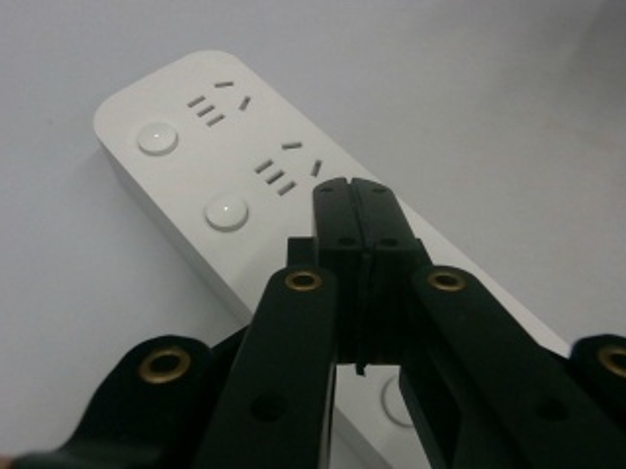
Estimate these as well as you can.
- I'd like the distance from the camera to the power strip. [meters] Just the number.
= 0.162
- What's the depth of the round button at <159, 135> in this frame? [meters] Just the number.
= 0.163
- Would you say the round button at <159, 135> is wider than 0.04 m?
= No.
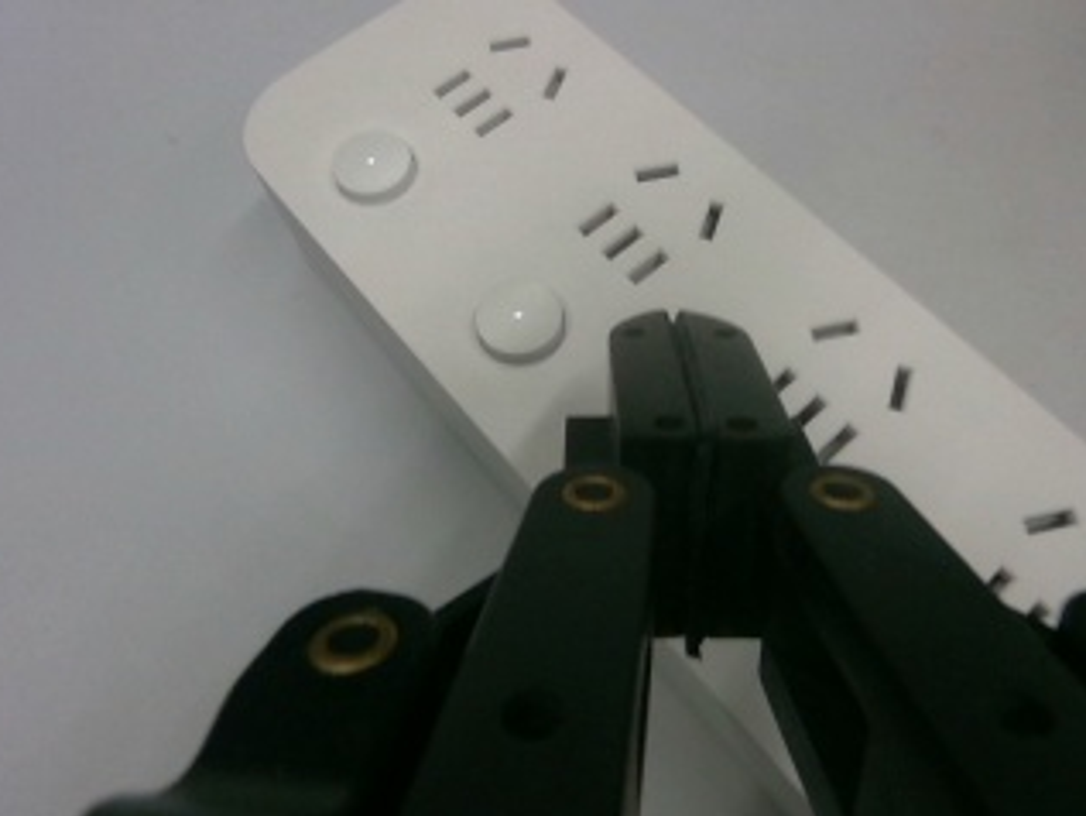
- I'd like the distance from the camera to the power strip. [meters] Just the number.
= 0.134
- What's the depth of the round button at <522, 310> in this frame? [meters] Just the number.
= 0.122
